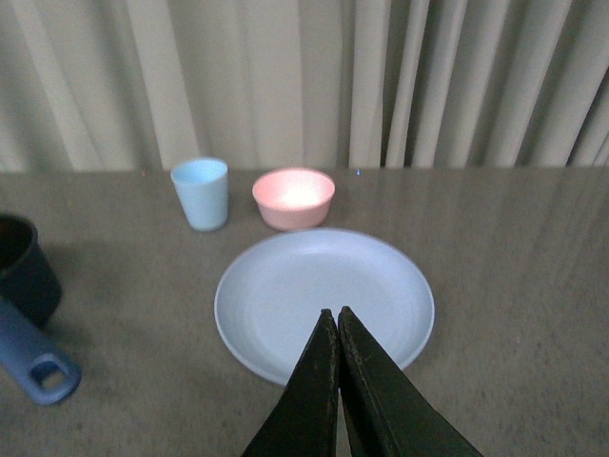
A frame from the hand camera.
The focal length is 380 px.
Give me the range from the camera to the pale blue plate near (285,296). 0.420 m.
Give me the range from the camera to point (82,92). 0.624 m.
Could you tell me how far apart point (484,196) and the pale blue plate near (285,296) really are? 0.398 m.
